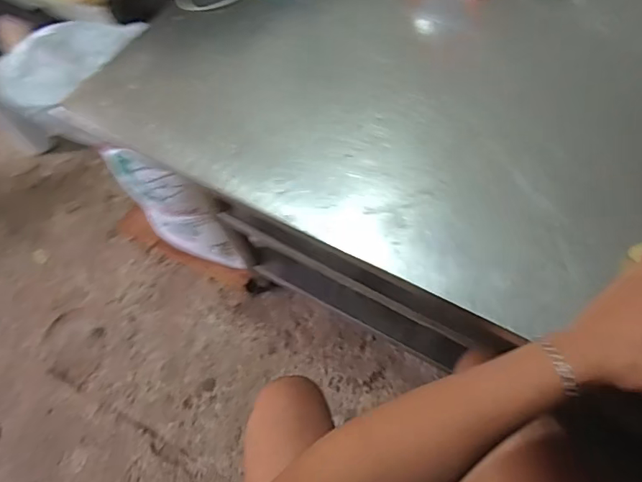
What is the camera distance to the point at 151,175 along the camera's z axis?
1030mm

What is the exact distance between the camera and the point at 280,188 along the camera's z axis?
580 mm

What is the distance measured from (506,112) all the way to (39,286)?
1.345 meters

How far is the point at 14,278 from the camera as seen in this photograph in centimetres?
147.0

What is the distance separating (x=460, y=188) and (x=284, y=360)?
34.19 inches

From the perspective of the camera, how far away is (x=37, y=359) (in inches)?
53.67

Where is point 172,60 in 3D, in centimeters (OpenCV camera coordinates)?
(-20.6, -25.8, 68.7)

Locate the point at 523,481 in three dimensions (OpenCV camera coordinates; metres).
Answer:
(0.247, 0.288, 0.582)

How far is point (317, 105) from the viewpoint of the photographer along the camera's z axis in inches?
24.76

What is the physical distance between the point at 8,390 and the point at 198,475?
0.534m

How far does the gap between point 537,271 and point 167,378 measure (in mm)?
1055

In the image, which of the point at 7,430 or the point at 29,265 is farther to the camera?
the point at 29,265

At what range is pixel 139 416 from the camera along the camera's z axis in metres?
1.267

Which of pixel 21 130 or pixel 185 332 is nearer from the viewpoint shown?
pixel 185 332

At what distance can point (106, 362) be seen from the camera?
4.405 feet

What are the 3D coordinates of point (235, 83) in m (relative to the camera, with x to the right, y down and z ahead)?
(-0.114, -0.216, 0.655)

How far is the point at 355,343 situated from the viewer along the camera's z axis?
1.266m

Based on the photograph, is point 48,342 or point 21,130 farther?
point 21,130

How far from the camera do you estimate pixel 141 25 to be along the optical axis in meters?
0.756

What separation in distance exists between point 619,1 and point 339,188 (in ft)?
1.695

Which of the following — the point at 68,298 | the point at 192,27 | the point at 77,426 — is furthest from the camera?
the point at 68,298

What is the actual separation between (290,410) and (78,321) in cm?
90.8

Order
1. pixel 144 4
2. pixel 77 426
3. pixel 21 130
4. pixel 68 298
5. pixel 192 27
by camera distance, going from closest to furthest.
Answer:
pixel 192 27 < pixel 144 4 < pixel 77 426 < pixel 68 298 < pixel 21 130
